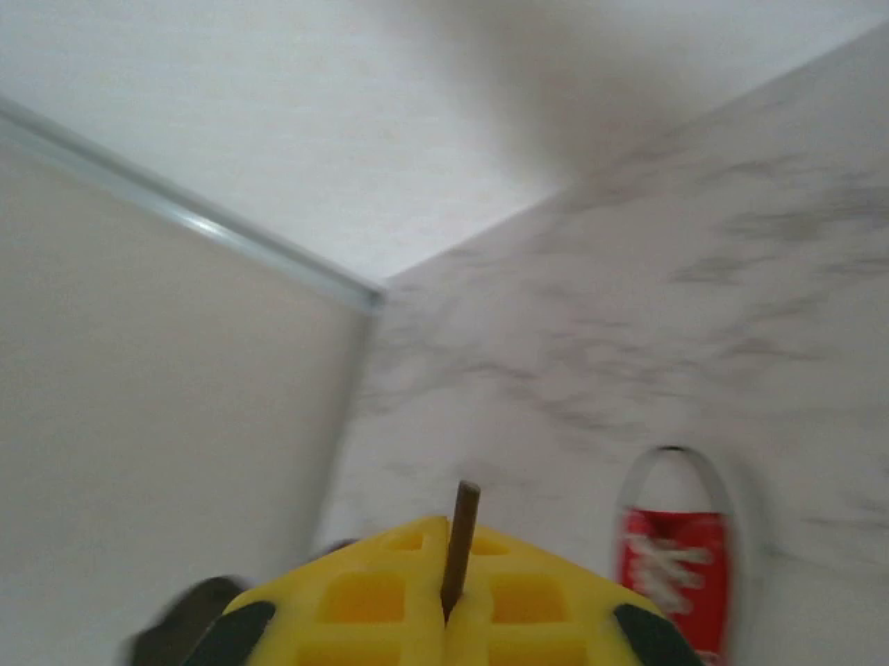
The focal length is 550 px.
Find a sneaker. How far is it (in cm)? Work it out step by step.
Pixel: (681, 558)
Opposite edges: (617, 552), (747, 557)
Apparent size = sqrt((747 - 617)^2 + (557 - 552)^2) = 130 px
Physical size ≈ 8.0 cm
Depth = focal length * physical size / apparent size = 550 * 8.0 / 130 = 33.8 cm
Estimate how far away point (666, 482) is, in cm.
40.0
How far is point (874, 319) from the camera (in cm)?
33.5
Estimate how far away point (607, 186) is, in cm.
58.4
